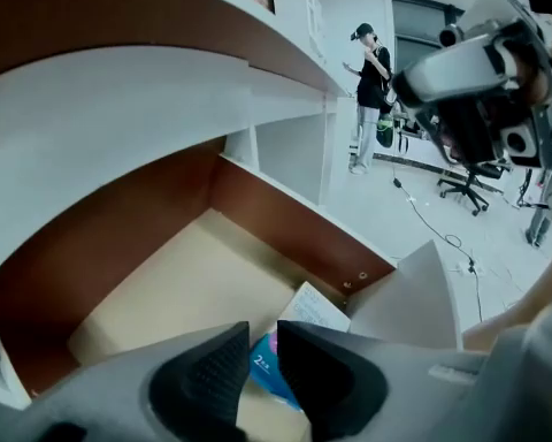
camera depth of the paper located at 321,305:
21.1 cm
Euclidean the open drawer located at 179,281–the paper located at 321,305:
18.5 cm
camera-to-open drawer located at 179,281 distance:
18.8 cm
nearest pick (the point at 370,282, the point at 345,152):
the point at 370,282
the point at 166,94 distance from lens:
9.4 cm
